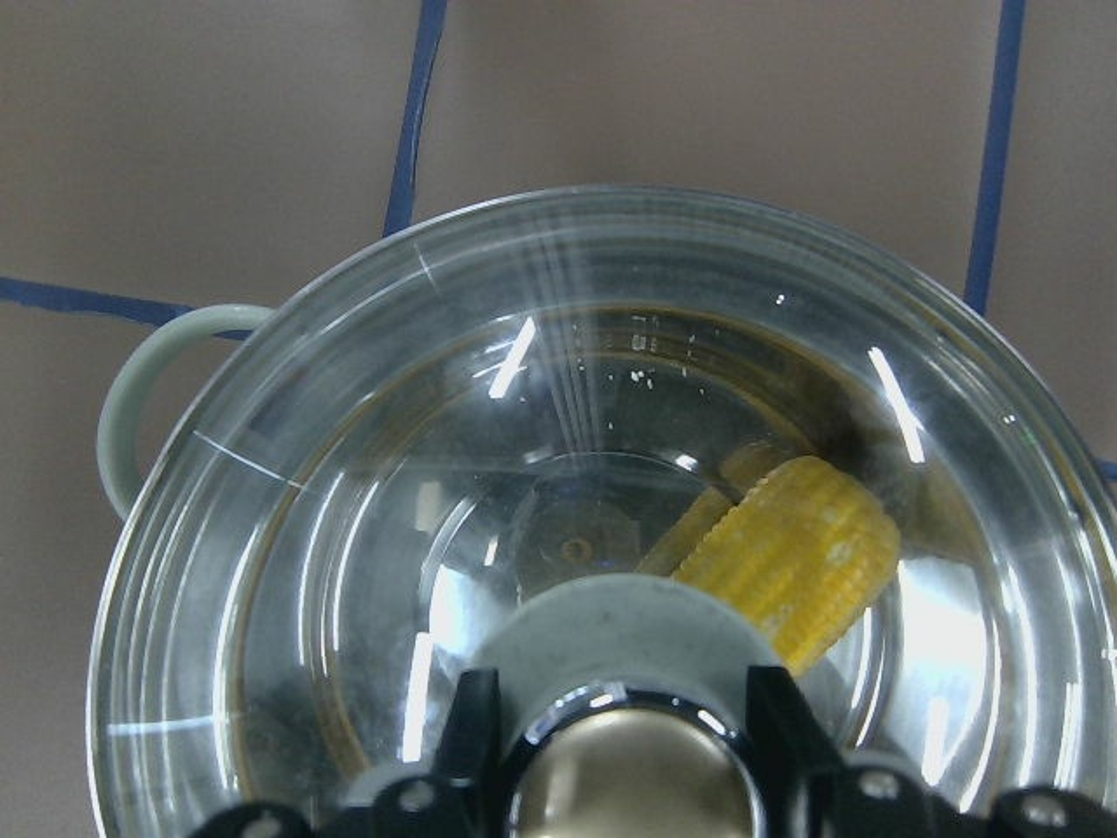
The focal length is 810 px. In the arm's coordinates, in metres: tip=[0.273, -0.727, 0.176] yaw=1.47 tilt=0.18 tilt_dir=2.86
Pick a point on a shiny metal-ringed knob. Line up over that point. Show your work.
Shiny metal-ringed knob: at (629, 796)
Where the gripper would land: (621, 711)
Offset right in the image ≈ -0.001 m
Offset up in the image ≈ -0.005 m
Image right, in the arm's axes = (cos(yaw), sin(yaw)) = (cos(1.47), sin(1.47)) = (0.101, 0.995)
Image up, in the arm's axes = (-sin(yaw), cos(yaw)) = (-0.995, 0.101)
Move = offset right · image right + offset up · image up = -0.001 · (0.101, 0.995) + (-0.005) · (-0.995, 0.101) = (0.005, -0.002) m
Target = tip + move = (0.273, -0.727) + (0.005, -0.002) = (0.278, -0.729) m
Distance to move = √(0.005² + (-0.002)²) = 0.005 m
Lined up already (within 0.02 m)? 0.005 < 0.02, so yes
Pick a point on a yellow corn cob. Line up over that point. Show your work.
Yellow corn cob: at (796, 550)
Where the gripper would land: (621, 711)
Offset right in the image ≈ 0.060 m
Offset up in the image ≈ 0.022 m
Image right, in the arm's axes = (cos(yaw), sin(yaw)) = (cos(1.47), sin(1.47)) = (0.101, 0.995)
Image up, in the arm's axes = (-sin(yaw), cos(yaw)) = (-0.995, 0.101)
Move = offset right · image right + offset up · image up = 0.060 · (0.101, 0.995) + 0.022 · (-0.995, 0.101) = (-0.016, 0.062) m
Target = tip + move = (0.273, -0.727) + (-0.016, 0.062) = (0.257, -0.665) m
Distance to move = √((-0.016)² + 0.062²) = 0.064 m
Lined up already (within 0.02 m)? 0.064 ≥ 0.02, so no
